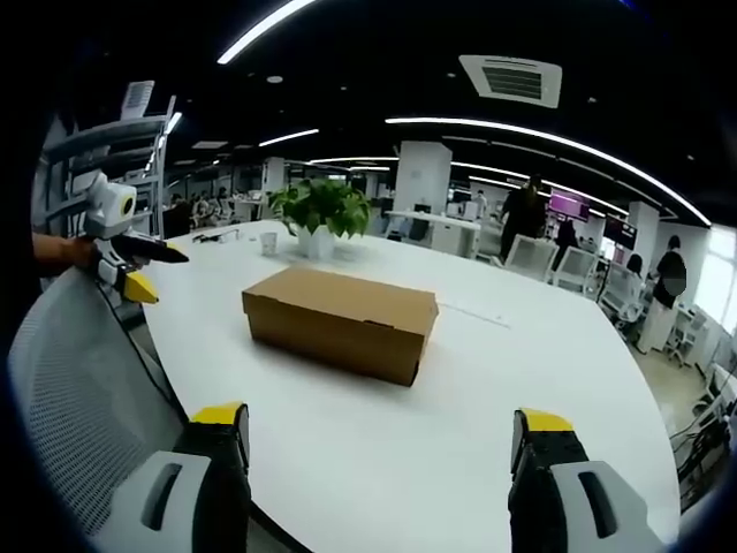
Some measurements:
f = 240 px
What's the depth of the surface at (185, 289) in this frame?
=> Approximately 52.9 cm.
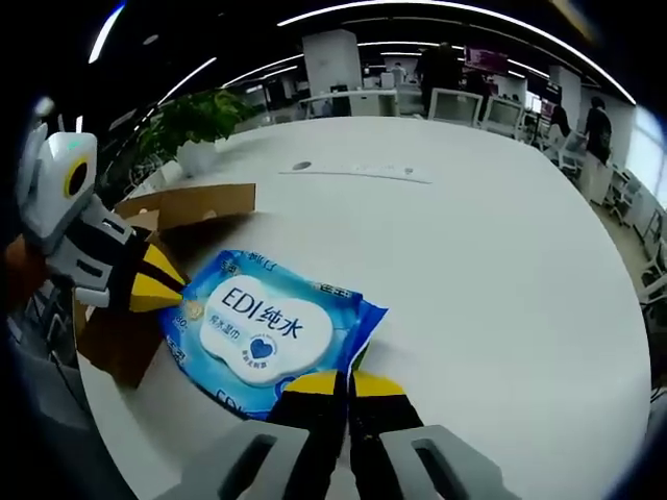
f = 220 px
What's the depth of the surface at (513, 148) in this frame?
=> Approximately 46.4 cm.
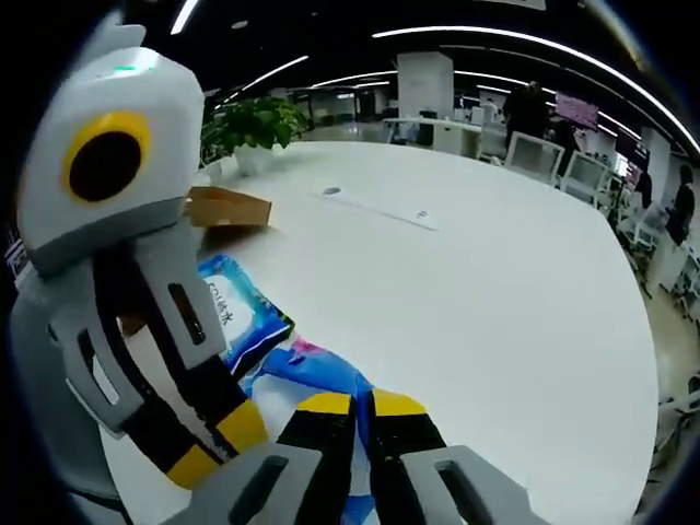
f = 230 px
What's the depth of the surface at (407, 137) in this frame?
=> Approximately 394.3 cm.
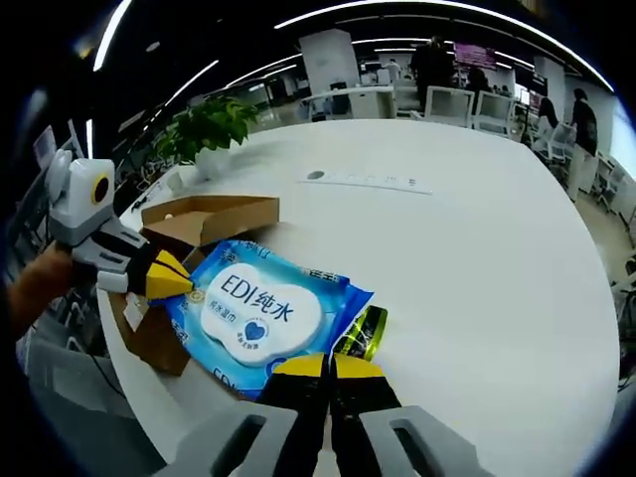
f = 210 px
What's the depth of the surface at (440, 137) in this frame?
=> Approximately 53.2 cm.
